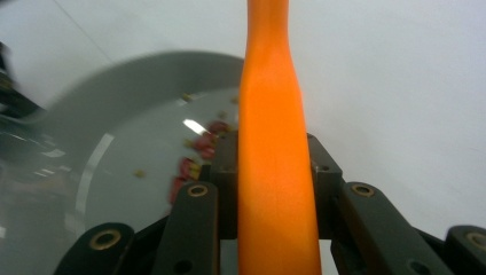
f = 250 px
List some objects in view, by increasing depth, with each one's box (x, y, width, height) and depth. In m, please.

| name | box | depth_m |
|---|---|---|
| red food piece | [168, 176, 18, 28] | 0.161 |
| red food piece | [179, 158, 16, 22] | 0.165 |
| red food piece | [199, 147, 16, 13] | 0.167 |
| red food piece | [193, 133, 24, 17] | 0.172 |
| red food piece | [209, 120, 20, 14] | 0.177 |
| gray bowl | [0, 53, 243, 221] | 0.180 |

